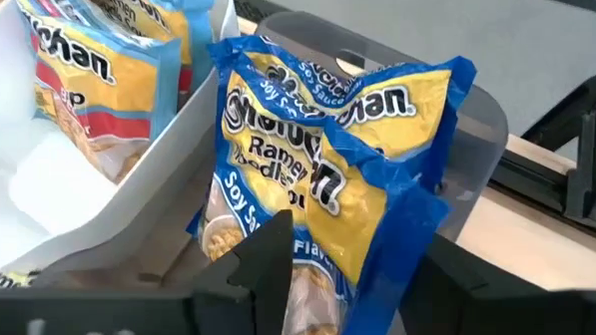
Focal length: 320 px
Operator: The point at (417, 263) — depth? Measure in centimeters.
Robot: approx. 7 centimeters
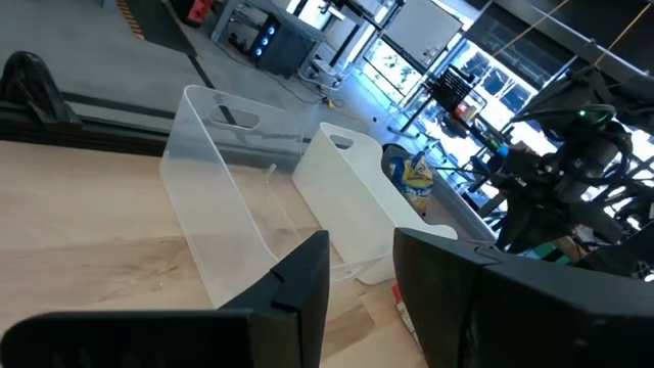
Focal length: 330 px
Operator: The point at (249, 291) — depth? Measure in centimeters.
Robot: approx. 6 centimeters
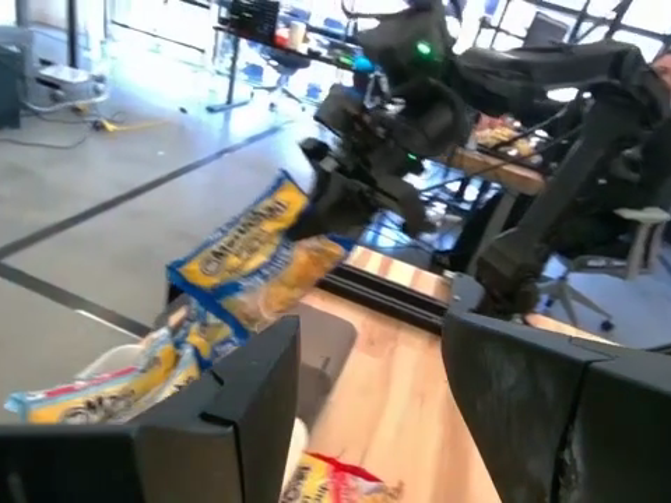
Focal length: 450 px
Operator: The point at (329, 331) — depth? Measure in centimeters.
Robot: approx. 55 centimeters
